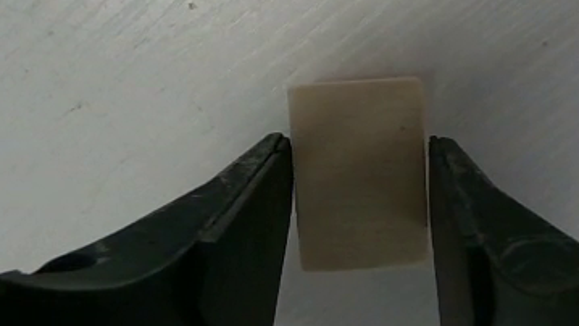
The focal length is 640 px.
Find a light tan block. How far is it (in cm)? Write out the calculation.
Location: (355, 131)
Opposite edges: (355, 81), (367, 266)
Size in pixels = √((367 - 355)² + (266 - 81)²) = 185 px
Real size ≈ 4.3 cm
Distance = focal length × real size / size in pixels = 640 × 4.3 / 185 = 14.9 cm
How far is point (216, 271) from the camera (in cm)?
8.1
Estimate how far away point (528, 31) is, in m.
0.16
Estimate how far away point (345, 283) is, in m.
0.17
